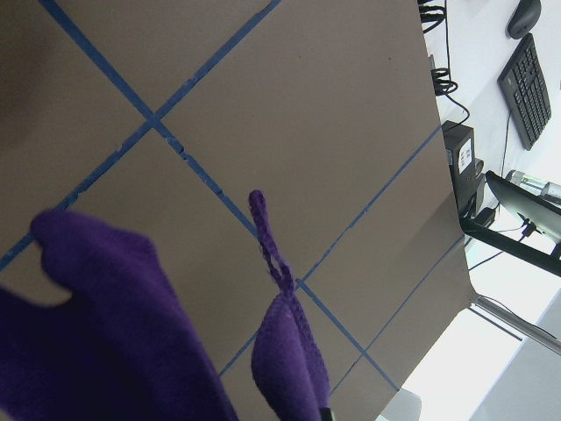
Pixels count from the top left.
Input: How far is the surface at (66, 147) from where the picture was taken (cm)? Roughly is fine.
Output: About 38 cm
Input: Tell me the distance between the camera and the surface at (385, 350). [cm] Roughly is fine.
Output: About 109 cm
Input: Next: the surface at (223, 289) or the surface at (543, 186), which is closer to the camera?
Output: The surface at (223, 289)
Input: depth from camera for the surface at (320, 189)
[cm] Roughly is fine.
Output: About 63 cm
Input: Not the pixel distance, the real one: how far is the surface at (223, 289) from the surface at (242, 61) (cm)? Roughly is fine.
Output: About 31 cm
